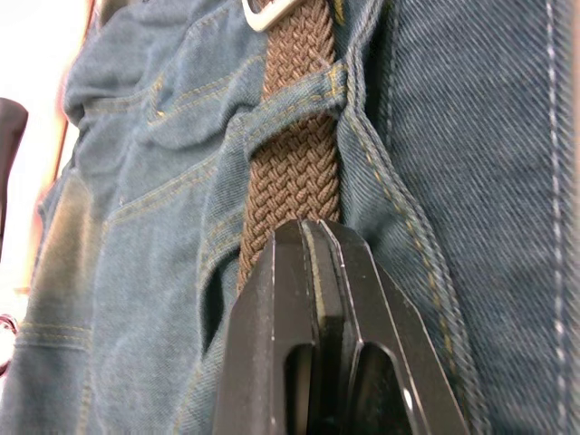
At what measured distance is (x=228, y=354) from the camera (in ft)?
0.19

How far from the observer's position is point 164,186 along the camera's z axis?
165 mm

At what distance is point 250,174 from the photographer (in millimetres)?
111

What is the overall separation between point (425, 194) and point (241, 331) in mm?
54

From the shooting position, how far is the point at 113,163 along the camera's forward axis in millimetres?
214

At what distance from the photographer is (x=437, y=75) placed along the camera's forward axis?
3.44 inches

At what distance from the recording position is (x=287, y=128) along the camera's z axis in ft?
0.33

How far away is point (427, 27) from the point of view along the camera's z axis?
3.57 inches

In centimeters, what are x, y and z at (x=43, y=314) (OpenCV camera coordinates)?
(-14.8, 6.0, 21.3)

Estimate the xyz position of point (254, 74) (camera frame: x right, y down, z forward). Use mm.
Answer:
(-13, -52, 132)

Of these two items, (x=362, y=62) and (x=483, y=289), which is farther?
(x=362, y=62)

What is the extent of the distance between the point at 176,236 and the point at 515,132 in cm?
12.1

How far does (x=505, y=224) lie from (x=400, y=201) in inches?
0.85

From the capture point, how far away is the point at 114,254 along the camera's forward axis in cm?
17.9

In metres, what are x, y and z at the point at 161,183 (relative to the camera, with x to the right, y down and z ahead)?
(-0.060, -0.015, 0.168)

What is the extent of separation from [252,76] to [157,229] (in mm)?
77

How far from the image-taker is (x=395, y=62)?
9.4cm

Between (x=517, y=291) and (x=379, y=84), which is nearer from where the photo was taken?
(x=517, y=291)

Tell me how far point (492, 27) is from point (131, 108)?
0.21 metres

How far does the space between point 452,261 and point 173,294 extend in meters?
0.10

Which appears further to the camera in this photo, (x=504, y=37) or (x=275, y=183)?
(x=275, y=183)
